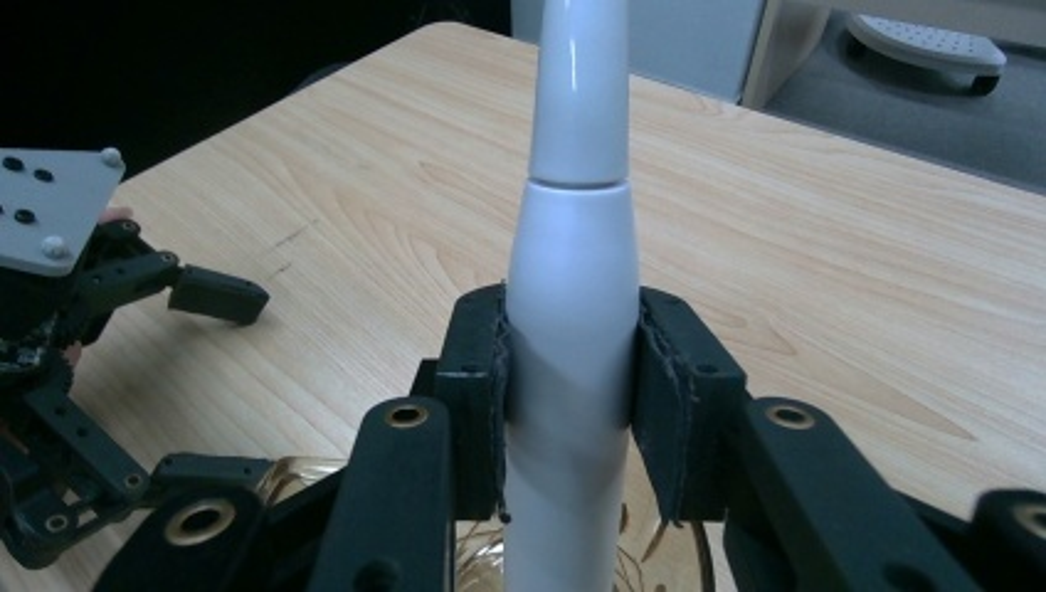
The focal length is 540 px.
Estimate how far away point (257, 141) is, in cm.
39.3
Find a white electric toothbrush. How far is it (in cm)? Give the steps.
Location: (571, 304)
Endpoints: (506, 295), (637, 295)
Size in pixels = 637 - 506 = 131 px
Real size: about 2.2 cm
Depth = focal length * real size / size in pixels = 540 * 2.2 / 131 = 9.1 cm
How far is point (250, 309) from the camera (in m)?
0.271
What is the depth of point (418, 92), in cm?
42.5
